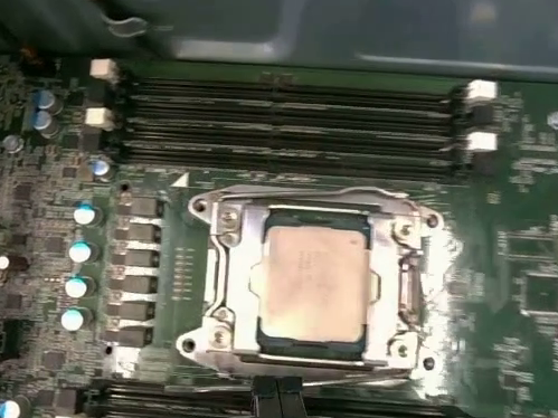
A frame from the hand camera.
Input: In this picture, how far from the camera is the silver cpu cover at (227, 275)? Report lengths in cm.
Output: 17.2 centimeters
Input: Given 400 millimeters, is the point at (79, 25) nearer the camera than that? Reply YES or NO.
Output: YES
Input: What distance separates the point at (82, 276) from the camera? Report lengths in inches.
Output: 6.7 inches
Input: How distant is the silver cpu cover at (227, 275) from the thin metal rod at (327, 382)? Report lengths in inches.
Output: 2.2 inches
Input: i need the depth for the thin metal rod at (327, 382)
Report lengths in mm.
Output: 170 millimeters
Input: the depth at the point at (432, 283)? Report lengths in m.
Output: 0.180 meters
